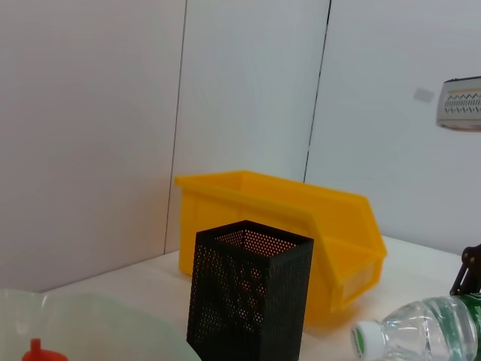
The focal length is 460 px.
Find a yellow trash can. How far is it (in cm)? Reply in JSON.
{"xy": [301, 218], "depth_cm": 43.5}
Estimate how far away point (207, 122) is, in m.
0.633
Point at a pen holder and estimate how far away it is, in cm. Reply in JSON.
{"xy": [249, 298], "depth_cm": 33.4}
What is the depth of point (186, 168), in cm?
61.4
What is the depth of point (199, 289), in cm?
36.2
